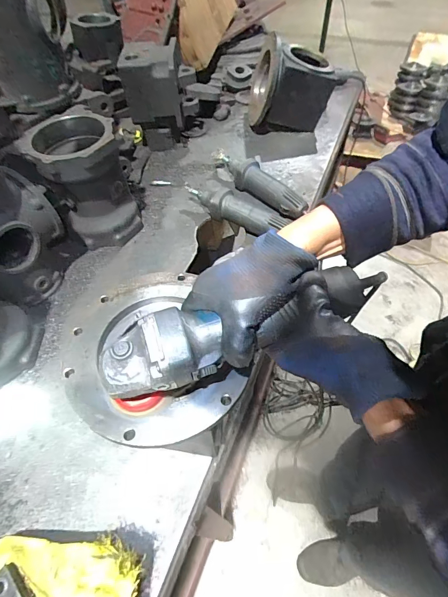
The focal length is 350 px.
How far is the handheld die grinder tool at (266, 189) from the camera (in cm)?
82.4
